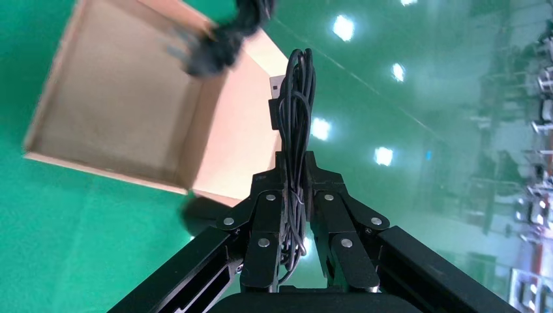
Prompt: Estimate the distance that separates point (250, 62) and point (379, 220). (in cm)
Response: Roughly 40.2 cm in a straight line.

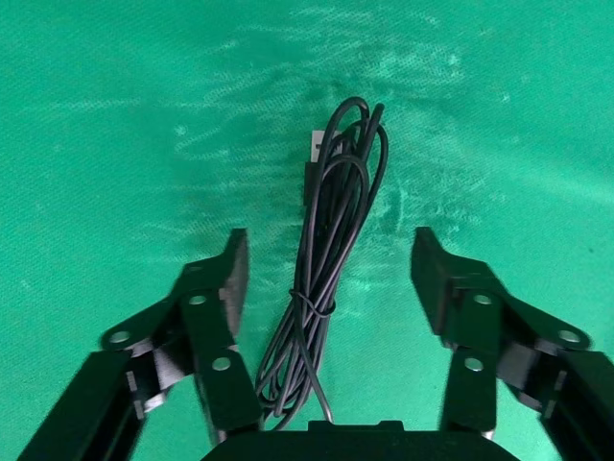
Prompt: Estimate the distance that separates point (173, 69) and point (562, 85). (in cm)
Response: Roughly 17.0 cm in a straight line.

